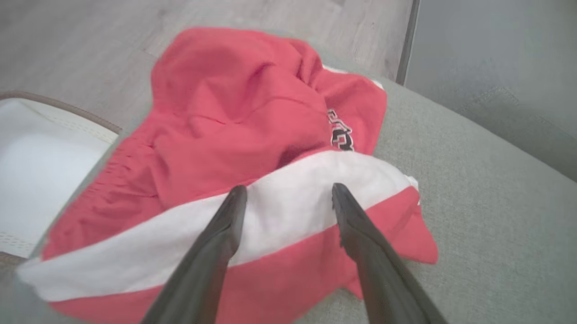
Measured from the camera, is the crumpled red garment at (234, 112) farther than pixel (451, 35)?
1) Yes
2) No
2)
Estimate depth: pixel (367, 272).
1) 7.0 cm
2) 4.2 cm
1)
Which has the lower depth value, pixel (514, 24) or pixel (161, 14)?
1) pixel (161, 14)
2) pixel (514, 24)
2)
